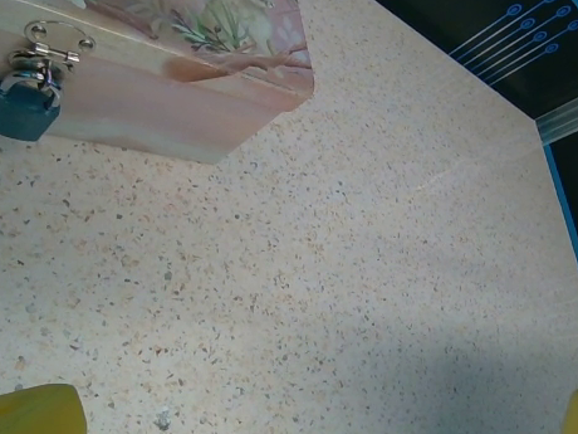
Between the surface at (x=194, y=305) and the surface at (x=8, y=204), the greater distance from the camera belongs to the surface at (x=194, y=305).
From where the picture was taken, the surface at (x=437, y=296) is about forty-two centimetres away.
The 3D distance between the surface at (x=44, y=330) and the blue padlock at (x=19, y=103) comes to nine centimetres.
As the crow flies, the pink tin box at (x=151, y=82) to the surface at (x=424, y=360) is twenty-nine centimetres.
